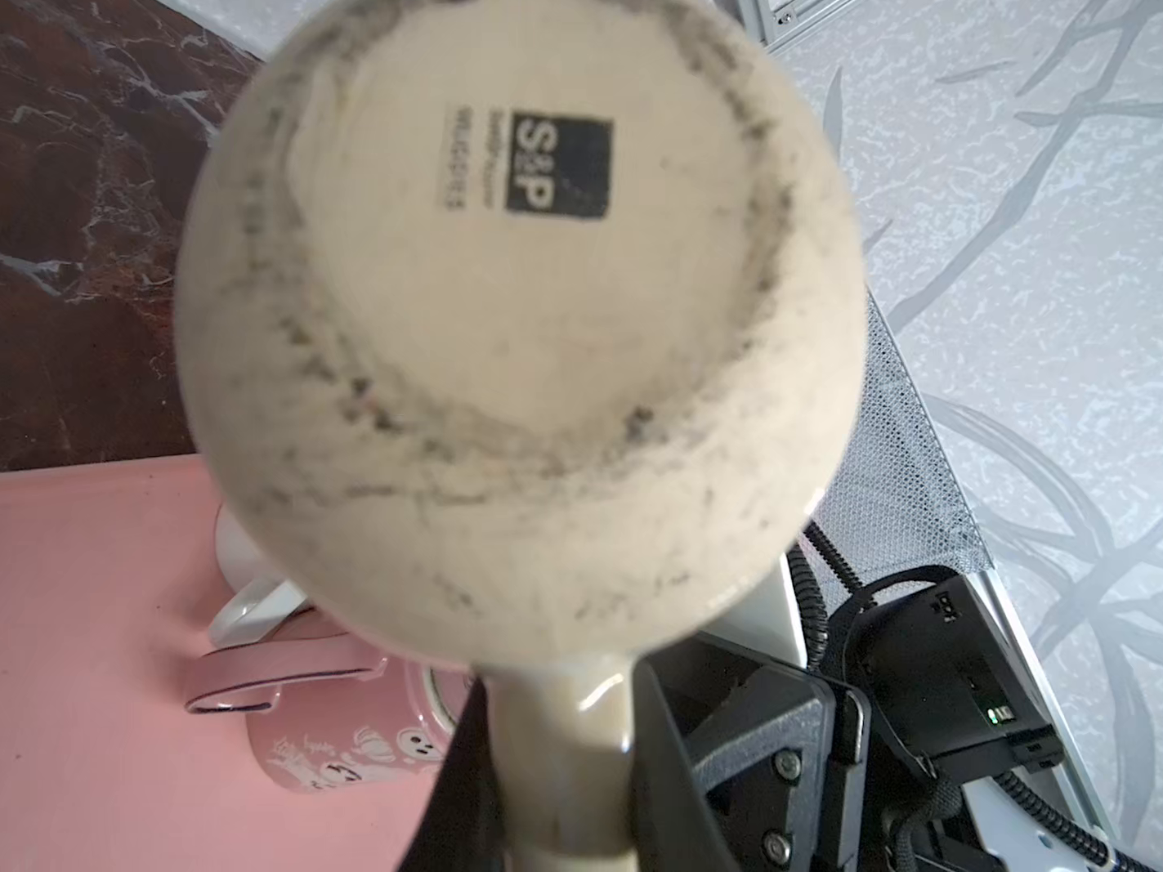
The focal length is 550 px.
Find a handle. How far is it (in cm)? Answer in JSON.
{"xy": [235, 679], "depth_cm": 22.7}
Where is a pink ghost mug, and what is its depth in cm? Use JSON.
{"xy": [350, 713], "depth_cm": 23.7}
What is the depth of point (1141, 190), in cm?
55.2
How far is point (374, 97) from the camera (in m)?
0.055
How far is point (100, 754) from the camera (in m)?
0.226
